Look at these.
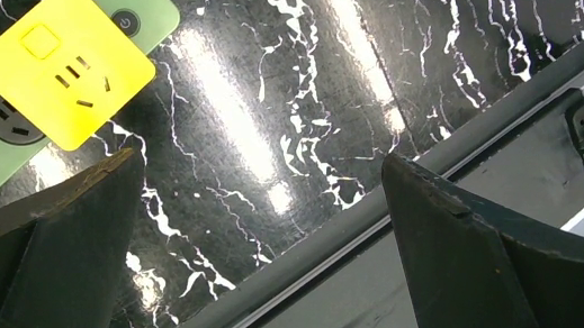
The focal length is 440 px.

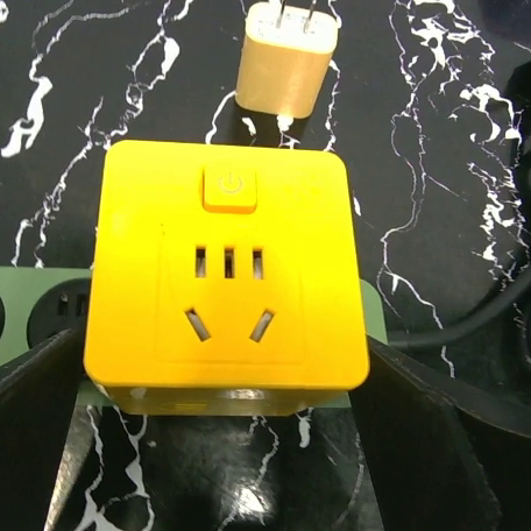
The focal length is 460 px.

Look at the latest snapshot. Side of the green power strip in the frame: left.
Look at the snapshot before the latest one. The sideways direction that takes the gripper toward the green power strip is left.
